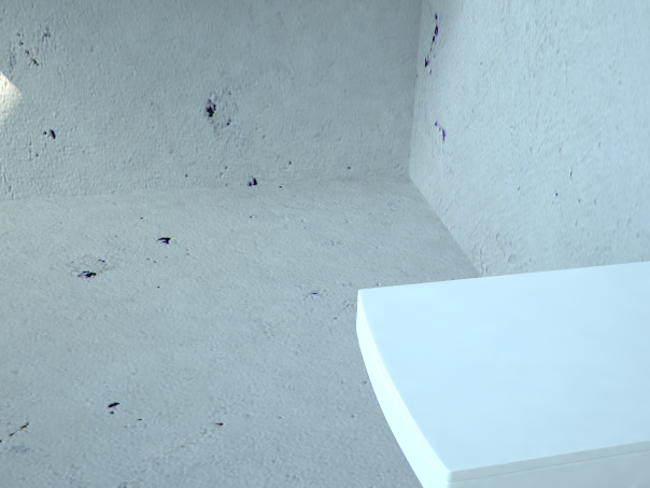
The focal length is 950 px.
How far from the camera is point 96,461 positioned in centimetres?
135

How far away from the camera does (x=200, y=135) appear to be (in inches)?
82.1

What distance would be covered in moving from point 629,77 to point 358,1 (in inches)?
35.3

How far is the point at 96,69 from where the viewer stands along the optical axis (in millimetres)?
1971

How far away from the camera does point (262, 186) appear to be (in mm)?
2162

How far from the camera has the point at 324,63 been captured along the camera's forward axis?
2.07 meters

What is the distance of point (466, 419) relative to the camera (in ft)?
2.64

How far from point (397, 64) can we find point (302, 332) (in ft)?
2.44

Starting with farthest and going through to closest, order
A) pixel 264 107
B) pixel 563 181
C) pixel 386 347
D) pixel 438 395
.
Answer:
pixel 264 107
pixel 563 181
pixel 386 347
pixel 438 395

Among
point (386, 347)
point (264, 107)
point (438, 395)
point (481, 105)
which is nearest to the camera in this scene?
point (438, 395)

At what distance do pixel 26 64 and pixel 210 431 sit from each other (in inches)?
36.3

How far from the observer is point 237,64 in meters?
2.03

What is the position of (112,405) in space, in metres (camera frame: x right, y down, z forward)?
(-0.31, 0.24, 1.46)

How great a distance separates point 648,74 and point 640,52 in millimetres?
35

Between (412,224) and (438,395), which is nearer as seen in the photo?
(438,395)

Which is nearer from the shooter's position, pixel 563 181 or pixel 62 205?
pixel 563 181

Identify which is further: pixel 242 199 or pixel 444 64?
pixel 242 199

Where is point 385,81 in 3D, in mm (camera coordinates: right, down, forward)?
(136, -363, 2117)

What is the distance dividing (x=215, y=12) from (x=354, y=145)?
0.44 metres

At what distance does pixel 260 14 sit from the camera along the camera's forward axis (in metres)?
1.99

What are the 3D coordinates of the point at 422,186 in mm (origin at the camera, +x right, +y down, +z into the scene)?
(221, -129, 2149)

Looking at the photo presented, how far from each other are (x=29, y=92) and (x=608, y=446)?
1518 millimetres

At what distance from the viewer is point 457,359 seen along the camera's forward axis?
34.8 inches
